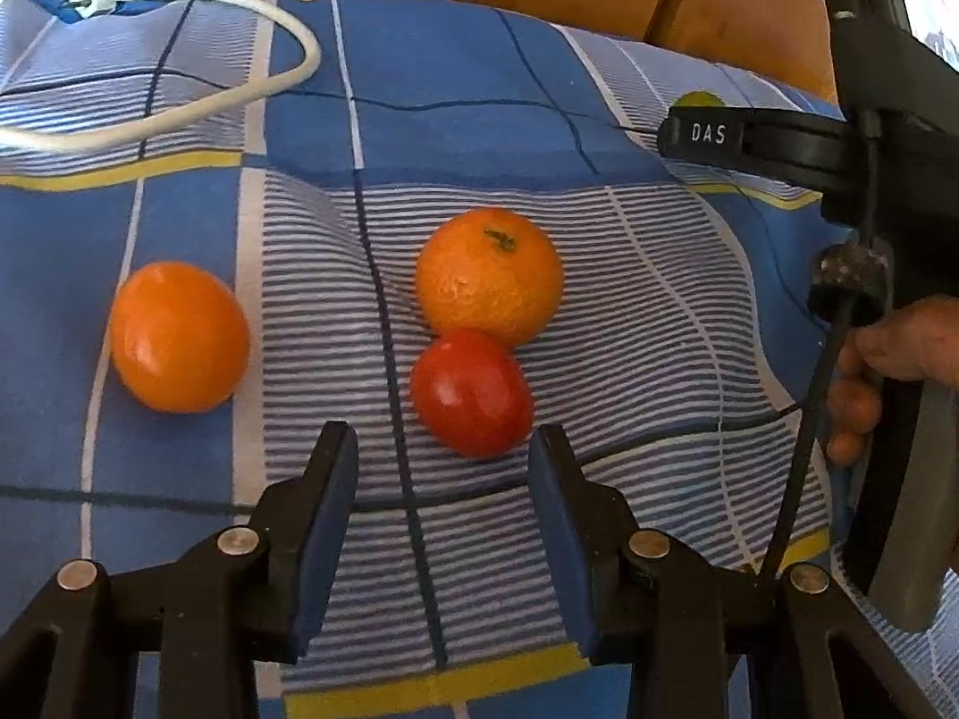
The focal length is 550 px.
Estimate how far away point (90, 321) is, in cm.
12.8
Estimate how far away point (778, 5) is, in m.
0.33
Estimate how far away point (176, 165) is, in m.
0.17
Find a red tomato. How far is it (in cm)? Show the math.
Pixel: (472, 397)
Edges: (438, 338), (502, 451)
Size in pixels = sqrt((502 - 438)^2 + (451 - 338)^2) = 130 px
Actual size: about 3.1 cm
Distance from the camera = focal length * actual size / size in pixels = 550 * 3.1 / 130 = 13.1 cm
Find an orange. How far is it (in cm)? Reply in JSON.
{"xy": [179, 338], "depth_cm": 11.0}
